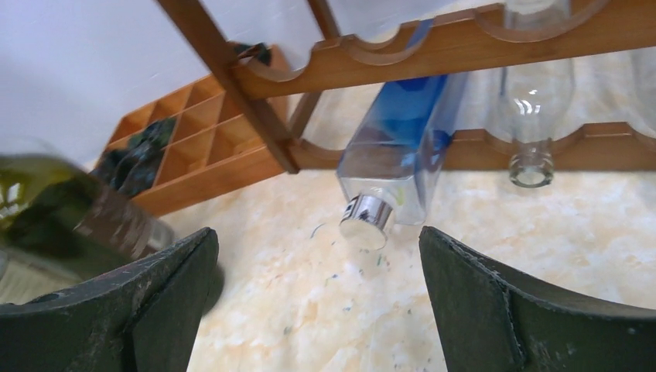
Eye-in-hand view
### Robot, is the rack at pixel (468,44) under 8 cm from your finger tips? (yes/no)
No

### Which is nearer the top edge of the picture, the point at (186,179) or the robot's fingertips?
The point at (186,179)

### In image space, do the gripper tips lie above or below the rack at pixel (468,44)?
Below

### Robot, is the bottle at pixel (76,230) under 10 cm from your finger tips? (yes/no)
No

